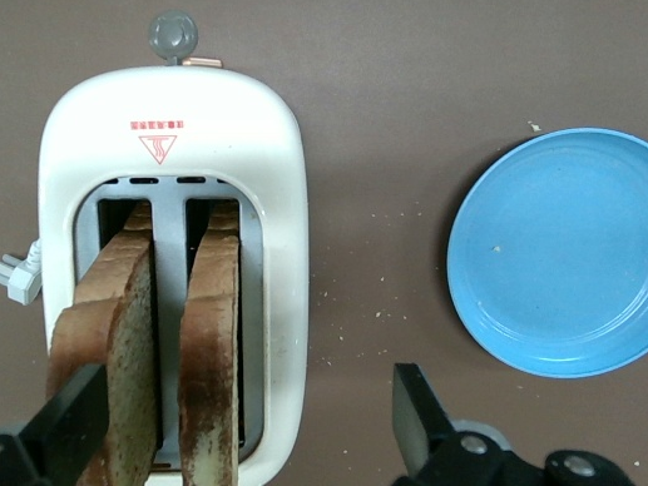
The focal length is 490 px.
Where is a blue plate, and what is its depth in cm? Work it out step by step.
Location: (563, 247)
Opposite edges: (563, 130), (563, 376)
Span in the image = 376 - 130 = 246 px
True span ≈ 19.5 cm
Distance from the camera = focal length · true span / span in the image = 490 · 19.5 / 246 = 38.8 cm
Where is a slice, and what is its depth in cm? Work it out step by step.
Location: (207, 378)
Opposite edges: (181, 344), (237, 344)
Span in the image = 237 - 181 = 56 px
True span ≈ 2.0 cm
Distance from the camera = focal length · true span / span in the image = 490 · 2.0 / 56 = 17.5 cm
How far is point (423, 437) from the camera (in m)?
0.12
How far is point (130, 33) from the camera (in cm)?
36.8
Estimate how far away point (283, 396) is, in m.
0.24
